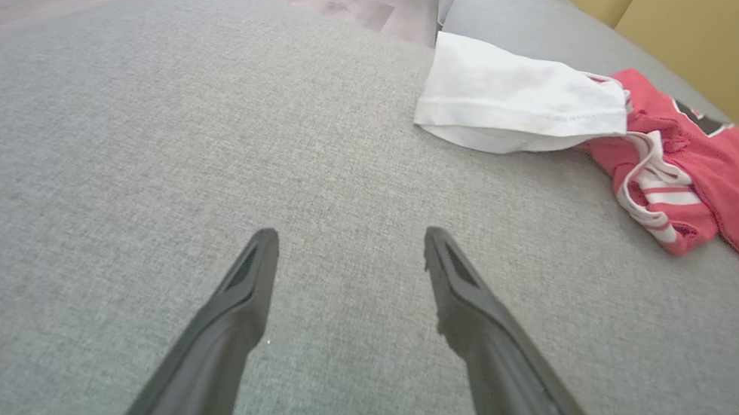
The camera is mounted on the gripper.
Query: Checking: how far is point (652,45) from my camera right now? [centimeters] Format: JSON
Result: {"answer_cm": 117.4}
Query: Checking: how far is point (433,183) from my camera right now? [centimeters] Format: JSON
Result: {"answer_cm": 21.4}
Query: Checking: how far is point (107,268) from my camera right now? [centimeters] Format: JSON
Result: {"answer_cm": 13.7}
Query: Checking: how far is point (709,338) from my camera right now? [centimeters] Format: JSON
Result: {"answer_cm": 18.7}
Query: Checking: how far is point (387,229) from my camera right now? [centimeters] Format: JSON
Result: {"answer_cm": 18.2}
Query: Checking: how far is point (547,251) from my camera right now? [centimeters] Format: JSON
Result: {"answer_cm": 19.8}
